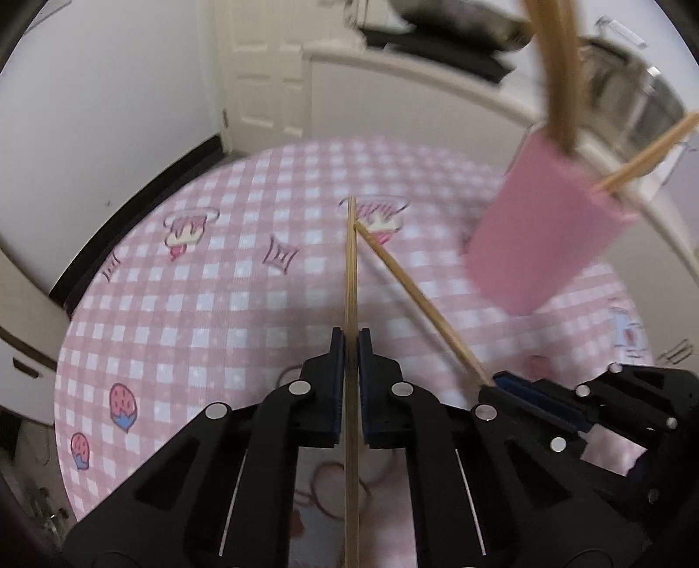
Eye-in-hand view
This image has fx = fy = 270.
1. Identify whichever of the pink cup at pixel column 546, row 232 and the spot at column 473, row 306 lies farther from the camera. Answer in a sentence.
Ranking the pink cup at pixel column 546, row 232 and the spot at column 473, row 306 by depth, the farther comes out as the spot at column 473, row 306.
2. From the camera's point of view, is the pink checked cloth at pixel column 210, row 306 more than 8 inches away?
No
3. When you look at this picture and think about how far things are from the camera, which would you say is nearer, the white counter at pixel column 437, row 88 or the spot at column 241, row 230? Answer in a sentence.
Of the white counter at pixel column 437, row 88 and the spot at column 241, row 230, the camera is closer to the spot at column 241, row 230.
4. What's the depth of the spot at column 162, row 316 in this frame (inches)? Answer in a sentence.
Measured from the camera, the spot at column 162, row 316 is 5.4 inches away.
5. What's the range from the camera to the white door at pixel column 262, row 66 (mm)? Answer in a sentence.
The white door at pixel column 262, row 66 is at a depth of 865 millimetres.
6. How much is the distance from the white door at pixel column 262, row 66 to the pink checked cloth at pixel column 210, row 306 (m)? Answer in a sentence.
A string stretched from the white door at pixel column 262, row 66 to the pink checked cloth at pixel column 210, row 306 would measure 1.179 metres.
